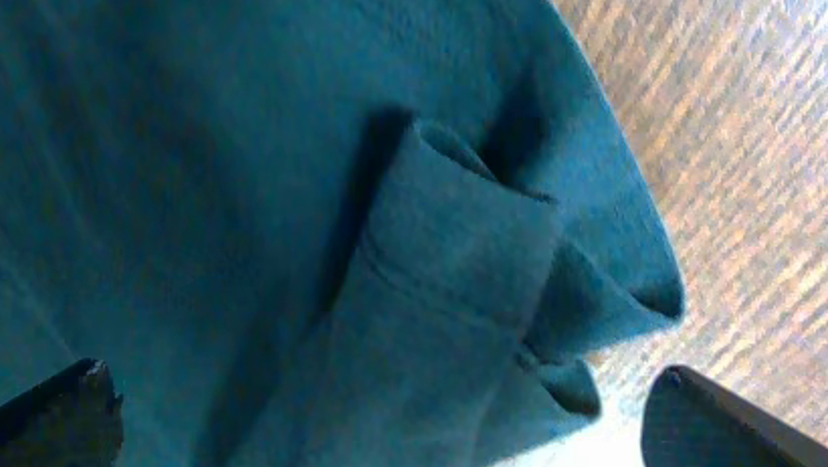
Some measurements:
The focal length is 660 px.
(1) Is the fabric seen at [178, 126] leftward or rightward of the gripper?
1: left
2: right
Solution: 1
(2) remaining gripper advance to the fabric?
1: 6.1 cm
2: 3.1 cm
3: 4.3 cm
Solution: 1
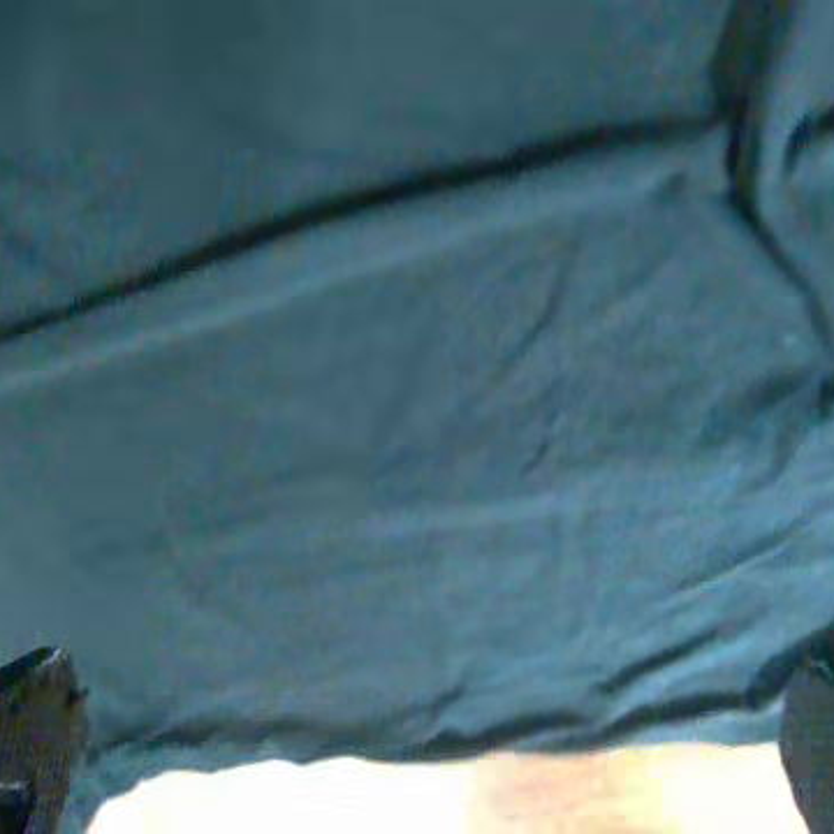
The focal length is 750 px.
(3) Is the fabric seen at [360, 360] leftward or rightward of the gripper?
1: left
2: right
Solution: 1
(4) remaining gripper advance to the fabric?
1: 5.3 cm
2: 48.0 cm
3: 23.0 cm
4: 11.0 cm
Solution: 3
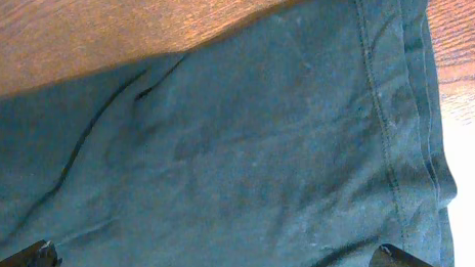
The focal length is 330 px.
(5) remaining gripper advance to the fabric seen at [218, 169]?
1: 14.0 cm
2: 7.0 cm
Solution: 1
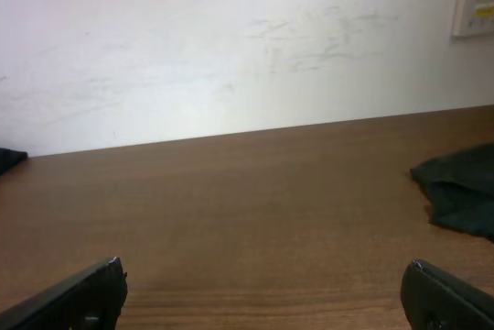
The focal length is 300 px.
(6) remaining gripper advance to the dark cloth seen at [488, 184]?
1: 14.8 cm
2: 8.4 cm
3: 26.2 cm
4: 4.7 cm
Solution: 3
